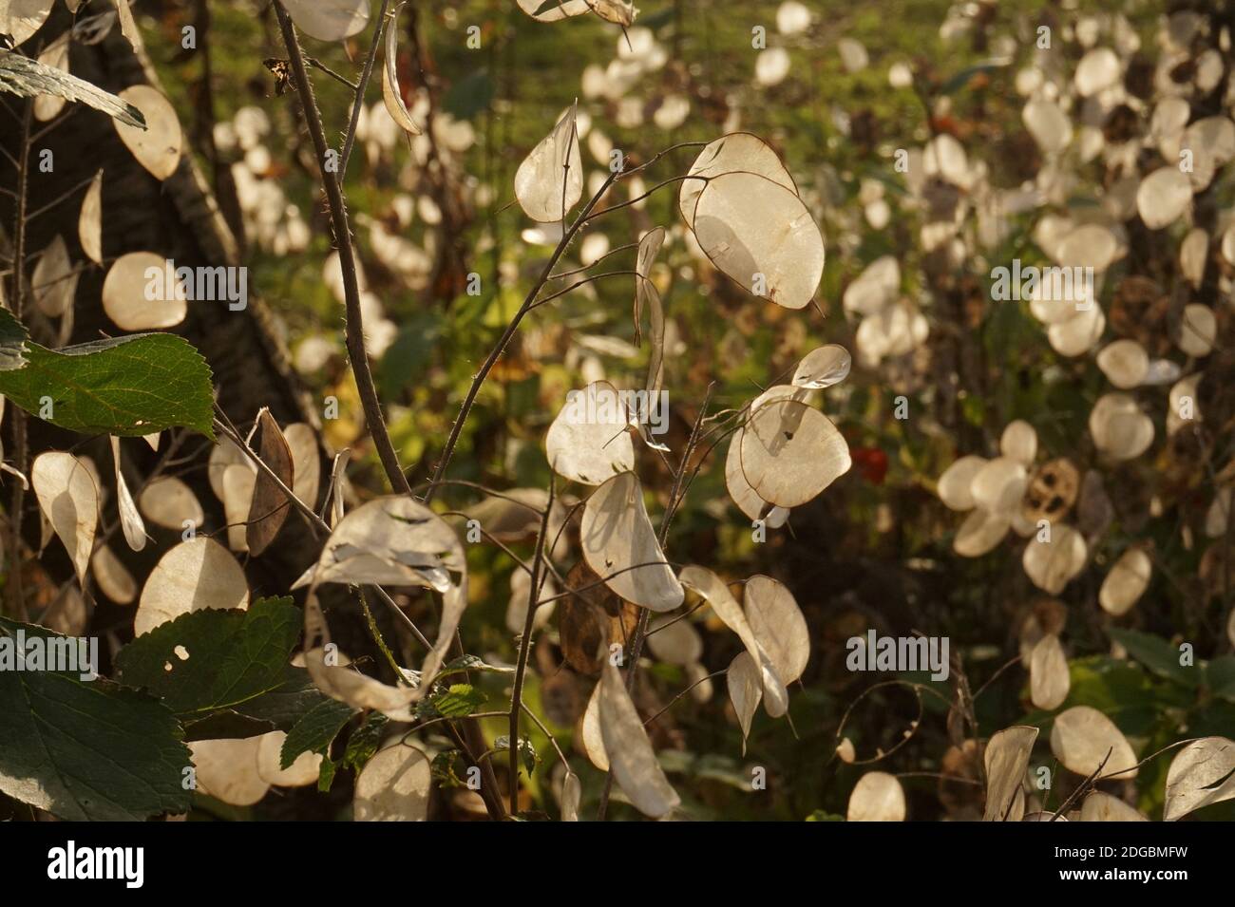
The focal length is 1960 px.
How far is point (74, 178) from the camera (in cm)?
90.0
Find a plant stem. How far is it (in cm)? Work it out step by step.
Location: (522, 656)
Opposite edges: (510, 812), (550, 481)
Apparent size = sqrt((550 - 510)^2 + (812 - 481)^2) = 333 px
True size ≈ 10.2 cm
Depth = focal length * true size / apparent size = 1960 * 10.2 / 333 = 60.0 cm
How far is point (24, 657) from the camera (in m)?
0.628
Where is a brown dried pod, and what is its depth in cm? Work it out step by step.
Location: (592, 621)
Opposite edges: (584, 561), (593, 675)
Apparent size = sqrt((593 - 584)^2 + (675 - 561)^2) = 114 px
True size ≈ 3.7 cm
Depth = focal length * true size / apparent size = 1960 * 3.7 / 114 = 63.6 cm
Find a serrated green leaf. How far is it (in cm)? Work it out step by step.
Location: (215, 656)
Opposite edges: (122, 679), (299, 634)
Apparent size = sqrt((299 - 122)^2 + (679 - 634)^2) = 183 px
True size ≈ 6.2 cm
Depth = focal length * true size / apparent size = 1960 * 6.2 / 183 = 66.4 cm
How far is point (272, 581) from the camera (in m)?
0.896
